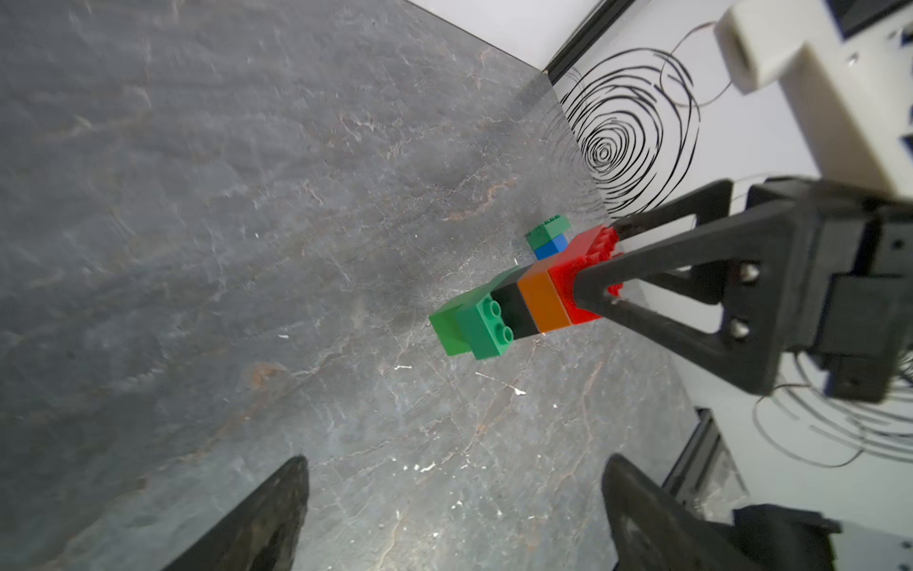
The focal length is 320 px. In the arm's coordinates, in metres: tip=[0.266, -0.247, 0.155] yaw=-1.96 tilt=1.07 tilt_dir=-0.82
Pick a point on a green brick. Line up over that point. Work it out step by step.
Green brick: pixel (556, 224)
Spot straight below the gripper: (310, 463)
Gap right in the image: about 0.260 m
Gap up in the image: about 0.267 m
Image right, in the arm's axes = (cos(yaw), sin(yaw)) = (cos(-1.96), sin(-1.96)) = (-0.379, -0.925)
Image up, in the arm's axes = (-sin(yaw), cos(yaw)) = (0.925, -0.379)
Move = gap right * image right + gap up * image up = 0.260 * (-0.379, -0.925) + 0.267 * (0.925, -0.379) = (0.148, -0.342) m
Goal = tip + move = (0.266, -0.247) + (0.148, -0.342) = (0.414, -0.589) m
Length of the move = sqrt(0.148^2 + (-0.342)^2) = 0.373 m
Lined up already (within 0.02 m)? 0.373 >= 0.02, so no
